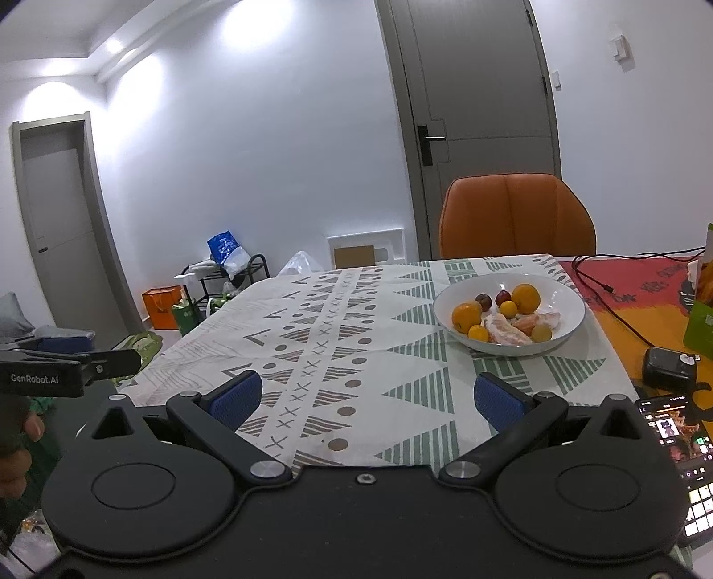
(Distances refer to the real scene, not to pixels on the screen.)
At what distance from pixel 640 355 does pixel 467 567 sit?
1.366 feet

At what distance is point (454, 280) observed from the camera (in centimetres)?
57.1

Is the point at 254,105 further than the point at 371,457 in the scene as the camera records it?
Yes

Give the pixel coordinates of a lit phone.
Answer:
(677,446)

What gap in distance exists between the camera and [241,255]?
204.5 cm

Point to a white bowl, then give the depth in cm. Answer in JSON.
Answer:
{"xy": [566, 289], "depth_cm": 40.4}

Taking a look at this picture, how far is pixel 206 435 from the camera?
0.065m

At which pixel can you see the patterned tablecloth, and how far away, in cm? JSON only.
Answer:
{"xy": [347, 328], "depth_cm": 48.1}

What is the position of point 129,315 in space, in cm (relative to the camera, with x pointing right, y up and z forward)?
(-204.5, -18.4, 233.9)

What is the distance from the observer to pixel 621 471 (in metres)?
0.044

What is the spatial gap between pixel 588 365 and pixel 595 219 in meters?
1.298

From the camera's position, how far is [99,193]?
1961mm

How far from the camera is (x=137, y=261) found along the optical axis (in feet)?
7.841

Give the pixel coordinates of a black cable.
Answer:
(607,287)

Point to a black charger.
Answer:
[668, 370]

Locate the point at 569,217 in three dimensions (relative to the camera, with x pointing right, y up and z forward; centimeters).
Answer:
(57.5, 21.9, 79.9)

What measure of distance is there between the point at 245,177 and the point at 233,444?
2.159m

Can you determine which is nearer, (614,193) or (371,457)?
(371,457)

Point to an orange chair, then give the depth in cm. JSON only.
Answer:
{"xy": [518, 214], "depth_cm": 87.6}

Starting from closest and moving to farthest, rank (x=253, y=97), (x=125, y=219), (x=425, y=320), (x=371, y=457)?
(x=371, y=457)
(x=425, y=320)
(x=253, y=97)
(x=125, y=219)

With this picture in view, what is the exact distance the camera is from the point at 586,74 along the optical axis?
0.937 m

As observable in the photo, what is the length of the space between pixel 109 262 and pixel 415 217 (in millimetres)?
2437

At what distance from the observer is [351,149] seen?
175.5 centimetres
